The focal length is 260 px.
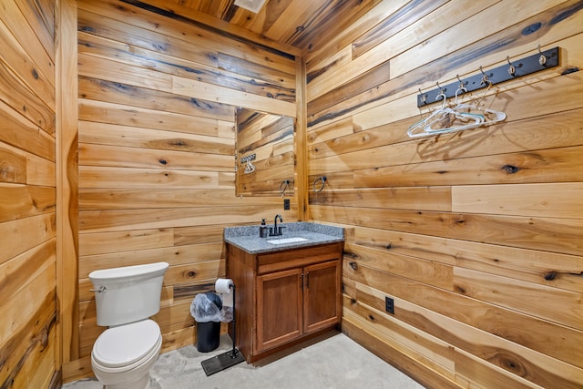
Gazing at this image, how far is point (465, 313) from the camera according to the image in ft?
5.05

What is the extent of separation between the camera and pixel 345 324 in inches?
93.0

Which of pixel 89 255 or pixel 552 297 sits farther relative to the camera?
pixel 89 255

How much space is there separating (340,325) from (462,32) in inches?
95.1

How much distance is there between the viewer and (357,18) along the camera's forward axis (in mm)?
2230

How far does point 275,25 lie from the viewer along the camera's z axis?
2438 millimetres

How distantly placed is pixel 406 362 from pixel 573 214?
4.48ft

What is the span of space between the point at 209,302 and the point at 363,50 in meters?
2.47

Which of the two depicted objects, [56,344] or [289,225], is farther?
[289,225]

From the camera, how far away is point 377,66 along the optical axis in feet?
6.77

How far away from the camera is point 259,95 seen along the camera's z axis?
8.52 ft

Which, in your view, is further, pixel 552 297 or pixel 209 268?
pixel 209 268

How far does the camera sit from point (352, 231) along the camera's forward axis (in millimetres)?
2301

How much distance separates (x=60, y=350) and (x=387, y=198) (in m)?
2.56

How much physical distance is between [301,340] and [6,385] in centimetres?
179

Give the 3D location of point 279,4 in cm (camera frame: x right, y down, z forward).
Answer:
(-10, -160, 219)

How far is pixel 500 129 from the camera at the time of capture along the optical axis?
1.39m

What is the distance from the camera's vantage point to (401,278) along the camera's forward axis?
1896 mm

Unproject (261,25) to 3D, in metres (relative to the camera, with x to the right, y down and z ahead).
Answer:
(-0.28, -1.58, 2.45)

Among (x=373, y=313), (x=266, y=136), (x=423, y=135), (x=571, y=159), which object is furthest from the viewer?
(x=266, y=136)

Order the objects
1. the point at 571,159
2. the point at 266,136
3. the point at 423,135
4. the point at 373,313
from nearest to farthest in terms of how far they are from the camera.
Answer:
the point at 571,159
the point at 423,135
the point at 373,313
the point at 266,136

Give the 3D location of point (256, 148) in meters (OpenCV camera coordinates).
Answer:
(-0.35, -0.46, 2.60)

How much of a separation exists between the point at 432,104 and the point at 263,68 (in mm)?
1657
